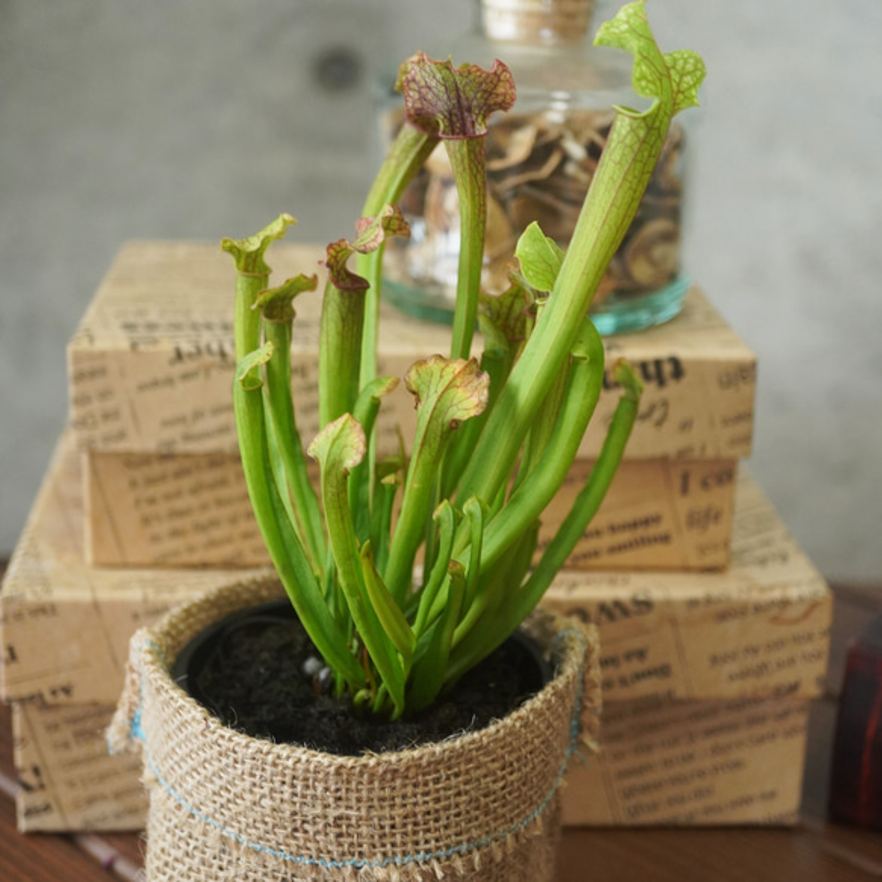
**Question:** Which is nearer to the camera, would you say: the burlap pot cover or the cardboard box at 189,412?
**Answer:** burlap pot cover

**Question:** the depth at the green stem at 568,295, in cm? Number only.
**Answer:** 35.7

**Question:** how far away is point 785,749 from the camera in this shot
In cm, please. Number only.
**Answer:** 52.2

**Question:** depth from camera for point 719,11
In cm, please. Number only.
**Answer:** 67.7

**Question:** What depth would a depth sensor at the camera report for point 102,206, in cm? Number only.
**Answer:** 69.5

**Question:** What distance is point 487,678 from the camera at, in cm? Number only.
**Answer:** 41.9

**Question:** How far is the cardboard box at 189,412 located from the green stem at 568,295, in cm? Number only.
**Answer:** 17.7

